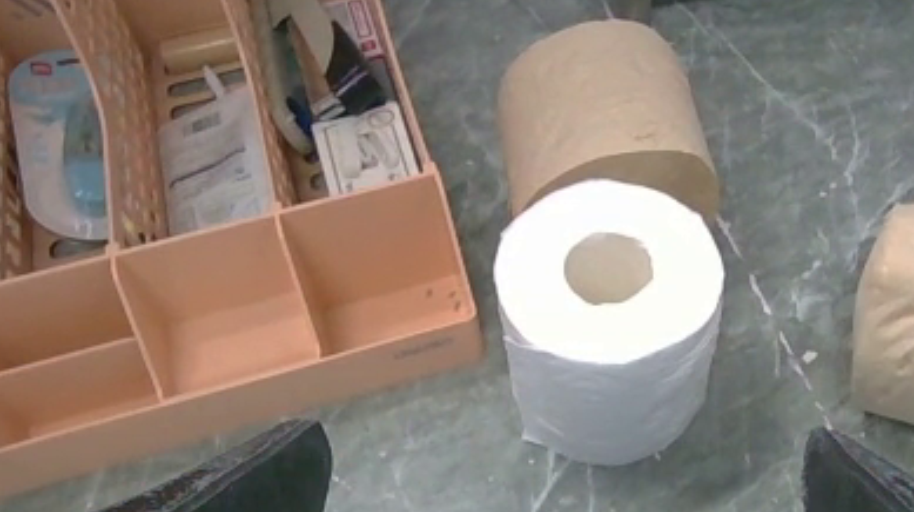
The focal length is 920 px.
<question>If I push the white roll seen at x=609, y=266 from its left side, will it move toward the centre or away from the centre of the photo?</question>
<answer>away from the centre</answer>
<question>Suppose two copies of the white roll slid sideways at the same speed in opposite directions. Which way, left or right, is the one that exits the photo first going?</question>
<answer>right</answer>
